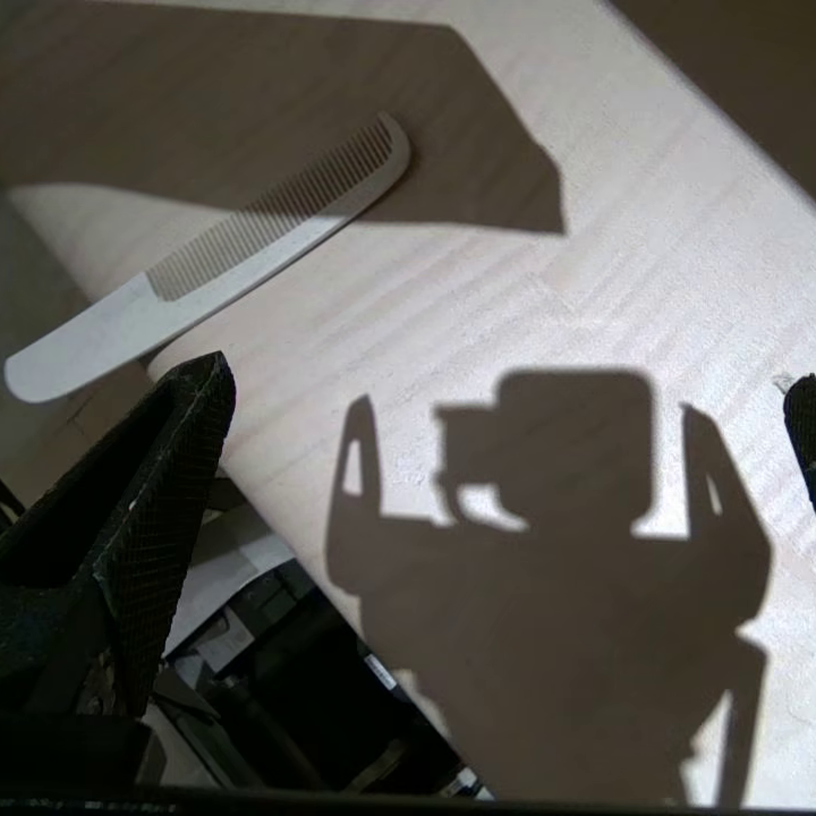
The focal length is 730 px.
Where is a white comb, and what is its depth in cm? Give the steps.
Location: (244, 251)
Endpoints: (18, 397), (407, 140)
Size in the image = √((407 - 18)² + (397 - 140)²) = 466 px
Physical size ≈ 15.8 cm
Distance = focal length · physical size / size in the image = 730 · 15.8 / 466 = 24.8 cm
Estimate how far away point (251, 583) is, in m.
0.711
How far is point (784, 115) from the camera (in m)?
0.220
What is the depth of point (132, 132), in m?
0.258
